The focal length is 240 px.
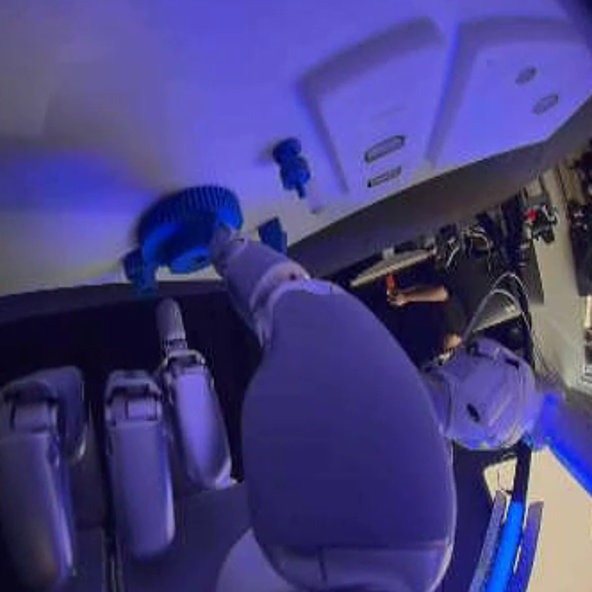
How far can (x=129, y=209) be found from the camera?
0.091 m

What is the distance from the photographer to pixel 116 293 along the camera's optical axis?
0.179m

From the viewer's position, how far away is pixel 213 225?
110mm

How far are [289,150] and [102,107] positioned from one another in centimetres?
7.7

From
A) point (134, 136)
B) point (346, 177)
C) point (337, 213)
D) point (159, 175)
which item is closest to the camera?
point (134, 136)

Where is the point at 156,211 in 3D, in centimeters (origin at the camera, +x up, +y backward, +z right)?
(3.5, -10.0, -6.4)

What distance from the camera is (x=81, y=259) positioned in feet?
0.318

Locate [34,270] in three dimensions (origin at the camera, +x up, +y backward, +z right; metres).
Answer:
(0.018, -0.075, -0.130)

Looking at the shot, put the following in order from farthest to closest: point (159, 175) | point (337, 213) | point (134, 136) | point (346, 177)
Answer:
point (337, 213), point (346, 177), point (159, 175), point (134, 136)

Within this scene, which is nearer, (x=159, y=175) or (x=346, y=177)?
(x=159, y=175)

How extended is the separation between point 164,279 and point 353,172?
164 millimetres

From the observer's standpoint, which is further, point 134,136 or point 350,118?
point 350,118

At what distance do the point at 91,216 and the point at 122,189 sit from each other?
0.76 inches

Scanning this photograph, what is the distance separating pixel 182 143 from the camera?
78mm

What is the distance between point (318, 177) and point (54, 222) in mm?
140

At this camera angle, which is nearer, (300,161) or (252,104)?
(252,104)

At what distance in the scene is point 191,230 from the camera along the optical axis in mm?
108

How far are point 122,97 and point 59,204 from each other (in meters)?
0.047

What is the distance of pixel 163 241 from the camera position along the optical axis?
0.108 m

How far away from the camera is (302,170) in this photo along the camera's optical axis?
107mm

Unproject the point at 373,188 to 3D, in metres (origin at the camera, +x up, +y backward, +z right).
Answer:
(0.062, -0.170, 0.057)

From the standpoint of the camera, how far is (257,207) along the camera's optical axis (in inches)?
6.02

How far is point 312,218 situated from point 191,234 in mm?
125
